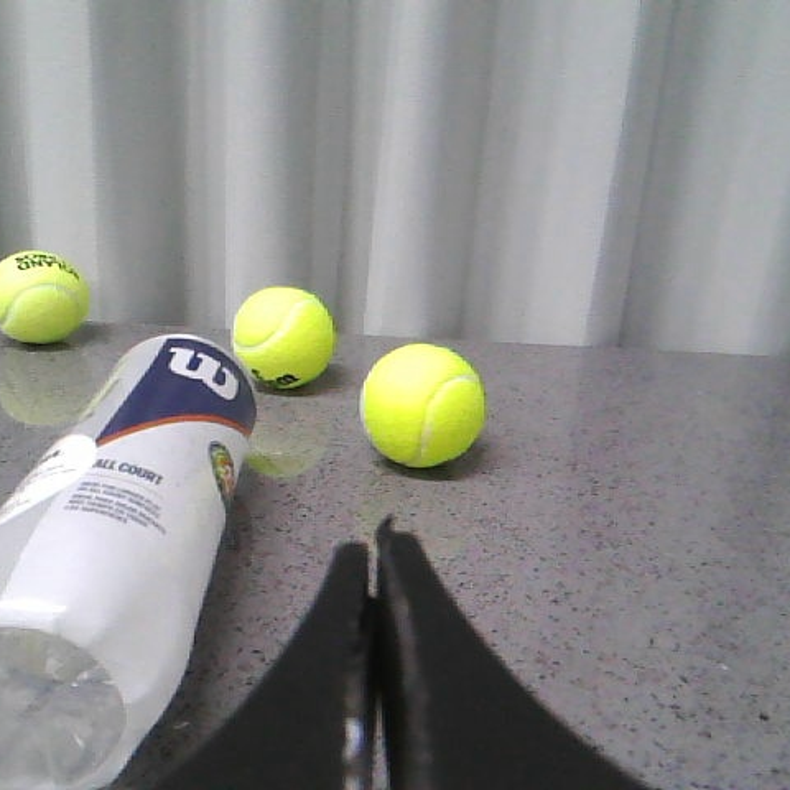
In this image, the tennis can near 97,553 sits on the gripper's left.
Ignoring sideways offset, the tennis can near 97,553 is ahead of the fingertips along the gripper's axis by 0.098m.
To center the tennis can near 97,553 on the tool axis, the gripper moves 0.078m to the left and 0.056m down.
